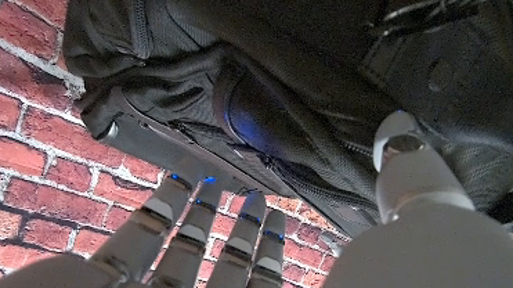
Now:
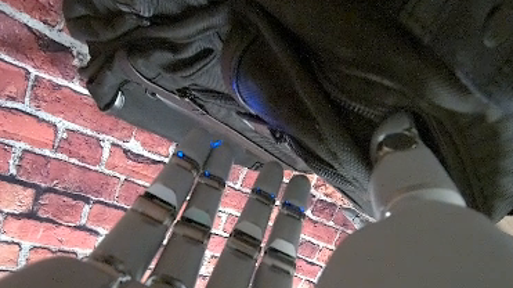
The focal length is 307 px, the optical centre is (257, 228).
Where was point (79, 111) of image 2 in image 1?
[70, 139]
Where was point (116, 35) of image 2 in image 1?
[113, 72]
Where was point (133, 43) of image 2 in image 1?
[128, 80]
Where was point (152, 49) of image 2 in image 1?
[147, 86]
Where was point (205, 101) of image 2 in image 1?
[194, 133]
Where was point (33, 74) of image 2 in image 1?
[26, 104]
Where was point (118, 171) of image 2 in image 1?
[106, 197]
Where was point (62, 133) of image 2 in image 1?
[52, 160]
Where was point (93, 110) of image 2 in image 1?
[83, 138]
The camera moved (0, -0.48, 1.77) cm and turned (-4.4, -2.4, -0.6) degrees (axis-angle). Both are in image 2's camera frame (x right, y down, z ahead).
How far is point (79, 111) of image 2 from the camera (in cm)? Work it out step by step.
Match in image 1: (70, 139)
Lens distortion: small, but non-square pixels can throw off triangulation
Estimated depth ~ 62.2 cm
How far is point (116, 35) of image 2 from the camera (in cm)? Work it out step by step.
Match in image 1: (113, 72)
Lens distortion: small, but non-square pixels can throw off triangulation
Estimated depth ~ 25.6 cm
